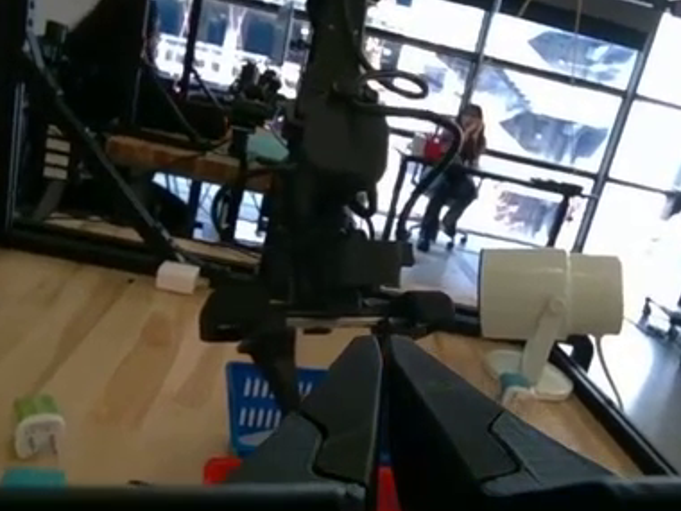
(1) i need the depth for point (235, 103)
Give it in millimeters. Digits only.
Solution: 1771
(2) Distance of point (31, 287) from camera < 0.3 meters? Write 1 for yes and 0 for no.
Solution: 0
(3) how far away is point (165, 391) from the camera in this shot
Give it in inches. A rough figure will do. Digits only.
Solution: 19
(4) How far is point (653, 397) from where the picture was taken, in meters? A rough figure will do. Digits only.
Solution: 2.92
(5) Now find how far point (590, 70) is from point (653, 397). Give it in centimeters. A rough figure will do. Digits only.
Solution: 243
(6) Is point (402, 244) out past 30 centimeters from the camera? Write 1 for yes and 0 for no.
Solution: 1
